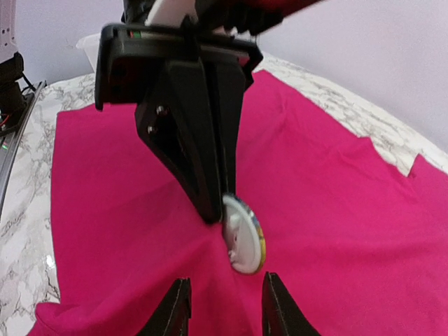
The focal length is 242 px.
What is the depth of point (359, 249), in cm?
18.4
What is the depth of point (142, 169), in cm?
26.4
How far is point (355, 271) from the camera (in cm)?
16.8
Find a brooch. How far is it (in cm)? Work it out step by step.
Position in the image: (243, 241)
Edges: (232, 194), (253, 273)
Apparent size = sqrt((253 - 232)^2 + (273 - 194)^2) = 82 px
True size ≈ 3.8 cm
Distance = focal length * true size / apparent size = 242 * 3.8 / 82 = 11.2 cm
